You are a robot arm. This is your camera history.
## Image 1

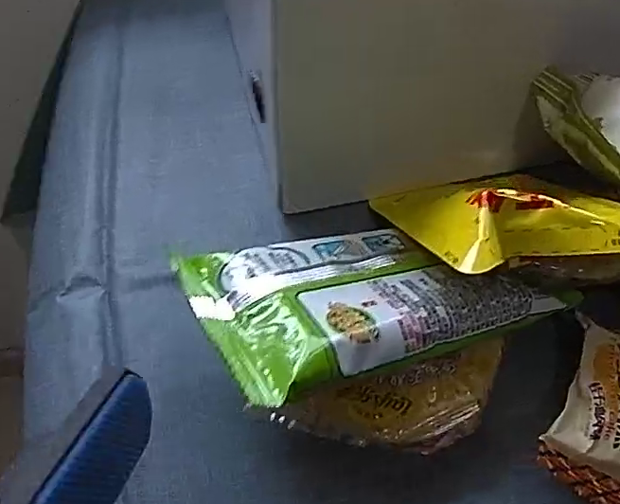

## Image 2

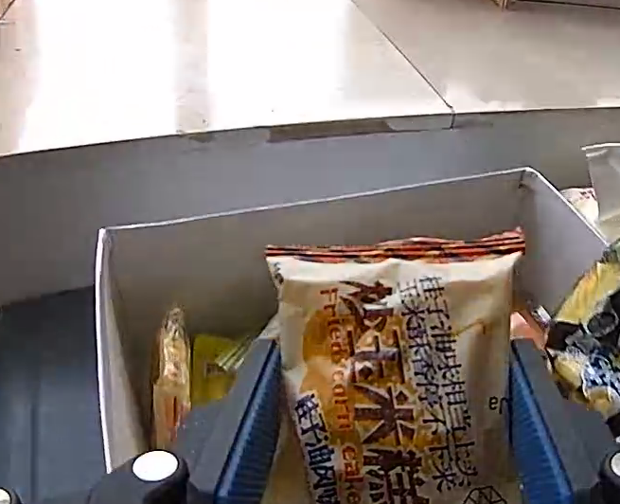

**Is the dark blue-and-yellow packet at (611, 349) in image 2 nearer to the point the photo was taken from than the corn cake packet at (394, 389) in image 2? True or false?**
False.

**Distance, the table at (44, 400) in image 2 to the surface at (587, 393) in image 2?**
13.6 inches.

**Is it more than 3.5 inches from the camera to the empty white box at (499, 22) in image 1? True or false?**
True.

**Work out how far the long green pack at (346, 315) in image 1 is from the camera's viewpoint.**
7.2 inches.

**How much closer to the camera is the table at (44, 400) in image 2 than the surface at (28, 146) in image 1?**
6.3 inches.

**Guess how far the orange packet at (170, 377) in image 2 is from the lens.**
11.5 inches.

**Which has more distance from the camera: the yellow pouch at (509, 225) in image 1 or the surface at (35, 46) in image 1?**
The surface at (35, 46) in image 1.

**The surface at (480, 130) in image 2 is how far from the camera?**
17.1 inches.

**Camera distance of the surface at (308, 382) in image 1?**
6.5 inches.

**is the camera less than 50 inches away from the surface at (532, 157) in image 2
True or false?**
True.

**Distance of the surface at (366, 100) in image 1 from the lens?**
9.2 inches.

